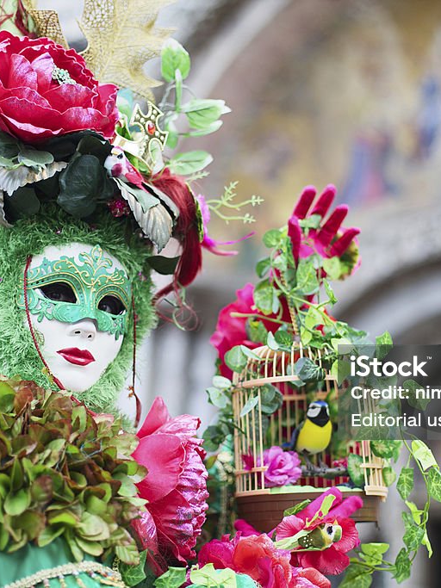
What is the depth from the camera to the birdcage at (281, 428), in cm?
153.3
